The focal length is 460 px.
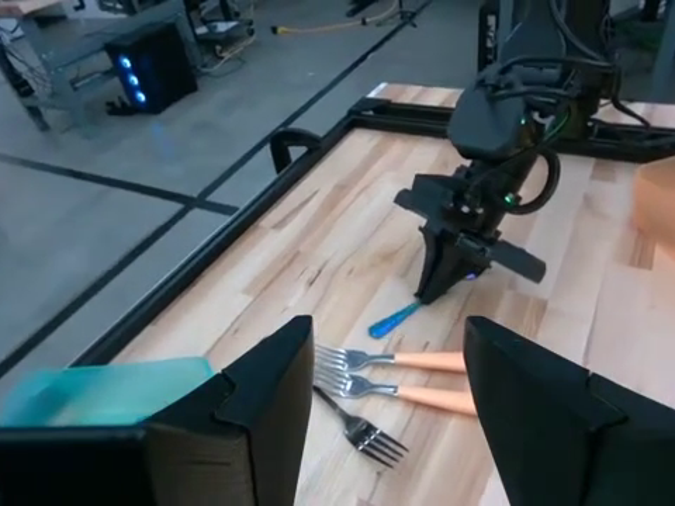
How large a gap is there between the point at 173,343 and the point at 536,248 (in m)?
0.434

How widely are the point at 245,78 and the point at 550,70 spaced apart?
137.50 inches

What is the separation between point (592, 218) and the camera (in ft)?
1.812

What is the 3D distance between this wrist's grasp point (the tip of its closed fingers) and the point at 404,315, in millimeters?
388

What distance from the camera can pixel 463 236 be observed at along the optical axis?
1.510ft

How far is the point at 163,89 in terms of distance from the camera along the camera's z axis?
3287 millimetres

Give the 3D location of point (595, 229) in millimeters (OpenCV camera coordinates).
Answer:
(310, -28, 537)

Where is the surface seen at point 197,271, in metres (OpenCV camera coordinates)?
(-0.182, 0.025, 0.598)

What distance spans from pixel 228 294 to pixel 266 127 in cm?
245.3

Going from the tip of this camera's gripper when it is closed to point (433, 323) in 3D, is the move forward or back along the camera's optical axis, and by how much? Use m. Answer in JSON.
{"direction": "forward", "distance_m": 0.367}

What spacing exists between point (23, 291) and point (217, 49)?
2673 millimetres

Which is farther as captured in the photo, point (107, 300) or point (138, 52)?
point (138, 52)

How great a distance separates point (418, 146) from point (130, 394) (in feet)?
1.796

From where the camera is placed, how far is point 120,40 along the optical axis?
3013mm

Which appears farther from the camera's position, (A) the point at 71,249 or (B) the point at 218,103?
(B) the point at 218,103

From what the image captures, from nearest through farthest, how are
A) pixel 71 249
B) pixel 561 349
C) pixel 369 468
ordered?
1. pixel 369 468
2. pixel 561 349
3. pixel 71 249

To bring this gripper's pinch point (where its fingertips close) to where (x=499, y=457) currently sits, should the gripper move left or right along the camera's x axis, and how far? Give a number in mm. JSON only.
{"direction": "right", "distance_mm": 19}

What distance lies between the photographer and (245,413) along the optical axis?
0.202ft

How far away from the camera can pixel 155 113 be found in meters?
3.340

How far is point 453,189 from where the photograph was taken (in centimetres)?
43.8

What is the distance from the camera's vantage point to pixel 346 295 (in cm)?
52.7

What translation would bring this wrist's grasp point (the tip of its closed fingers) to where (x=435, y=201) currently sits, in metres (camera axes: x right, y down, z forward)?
(0.084, -0.071, 0.339)

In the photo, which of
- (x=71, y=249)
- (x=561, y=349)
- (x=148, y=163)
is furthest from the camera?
(x=148, y=163)

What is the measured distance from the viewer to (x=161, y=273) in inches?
78.79

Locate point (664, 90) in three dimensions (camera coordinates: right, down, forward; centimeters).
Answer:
(157.6, -78.4, 214.4)

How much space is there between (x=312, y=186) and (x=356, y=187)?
0.071 m

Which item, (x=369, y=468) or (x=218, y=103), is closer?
(x=369, y=468)
